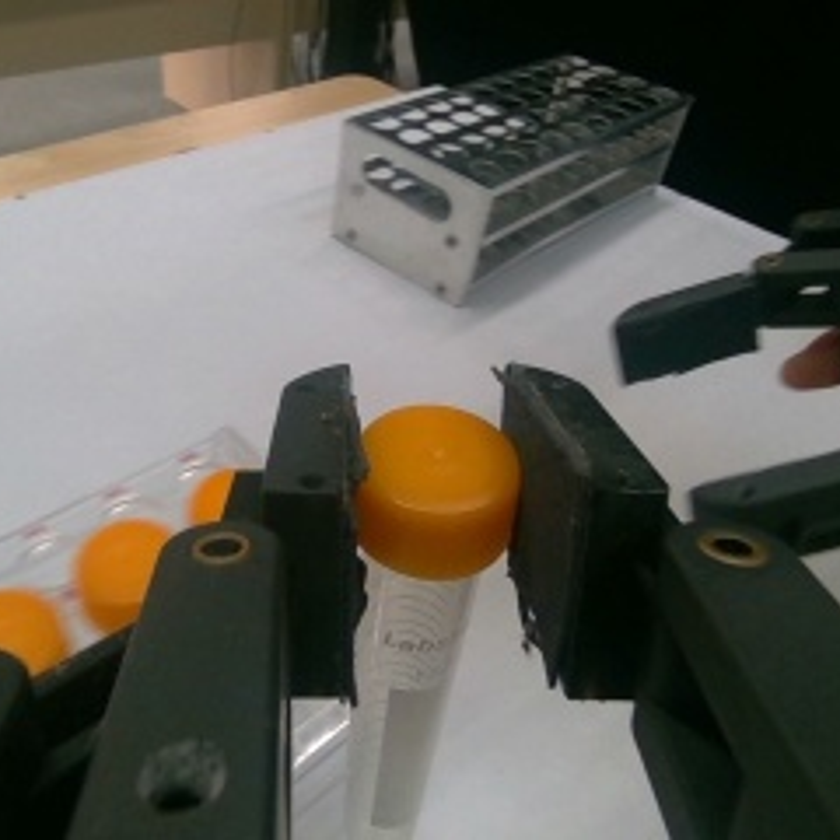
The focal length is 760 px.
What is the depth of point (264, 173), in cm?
52.8
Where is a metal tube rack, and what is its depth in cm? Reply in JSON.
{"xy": [509, 141], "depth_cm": 42.5}
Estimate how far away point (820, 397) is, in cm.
40.2
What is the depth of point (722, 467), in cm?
35.6
